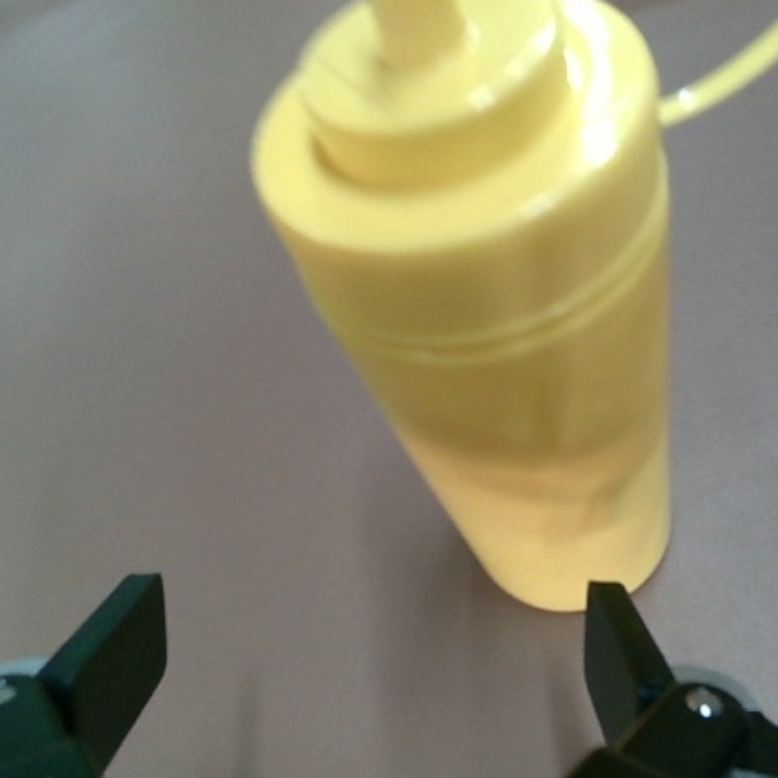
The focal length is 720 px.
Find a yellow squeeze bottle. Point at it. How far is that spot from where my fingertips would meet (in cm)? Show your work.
Where the fingertips would meet: pixel (381, 597), depth ≈ 16.4 cm
Yellow squeeze bottle: pixel (478, 297), depth ≈ 9.4 cm
Forward = object depth - fingertip depth = 9.4 - 16.4 = -7.0 cm
Right of the fingertips ≈ 1.7 cm
Down from the fingertips ≈ -6.5 cm
Total distance = √(forward² + right² + down²) = √((-7.0)² + 1.7² + (-6.5)²) = 9.7 cm
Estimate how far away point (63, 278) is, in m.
0.381
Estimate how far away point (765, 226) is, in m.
0.275
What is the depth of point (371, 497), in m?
0.256
